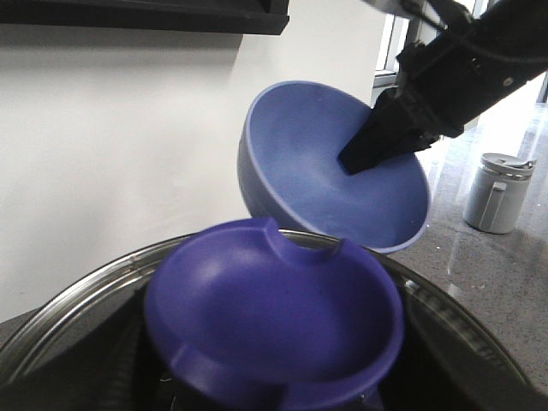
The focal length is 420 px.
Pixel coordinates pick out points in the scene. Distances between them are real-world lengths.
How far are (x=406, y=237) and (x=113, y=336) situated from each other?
0.243 m

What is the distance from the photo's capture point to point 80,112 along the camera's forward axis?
41.8 centimetres

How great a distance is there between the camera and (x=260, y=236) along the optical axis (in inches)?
4.60

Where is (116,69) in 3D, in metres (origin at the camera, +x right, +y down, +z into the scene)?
(-0.159, -0.120, 0.429)

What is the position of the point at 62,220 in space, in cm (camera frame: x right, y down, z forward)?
(-22.2, 3.4, 44.6)

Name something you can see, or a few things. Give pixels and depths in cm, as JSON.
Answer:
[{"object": "wall", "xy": [111, 128], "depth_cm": 44.9}]

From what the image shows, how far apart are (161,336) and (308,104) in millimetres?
276

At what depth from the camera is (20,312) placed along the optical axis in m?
0.449

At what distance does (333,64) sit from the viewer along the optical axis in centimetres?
70.3

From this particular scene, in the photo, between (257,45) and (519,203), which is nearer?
(257,45)

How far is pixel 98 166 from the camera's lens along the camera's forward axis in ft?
1.487

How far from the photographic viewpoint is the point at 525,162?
0.721 metres

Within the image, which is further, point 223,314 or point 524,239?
point 524,239

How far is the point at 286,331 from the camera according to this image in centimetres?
10.1

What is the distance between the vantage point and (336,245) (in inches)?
4.68

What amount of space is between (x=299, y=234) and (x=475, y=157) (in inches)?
41.62

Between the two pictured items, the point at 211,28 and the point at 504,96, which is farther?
the point at 211,28

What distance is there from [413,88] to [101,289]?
0.248 m
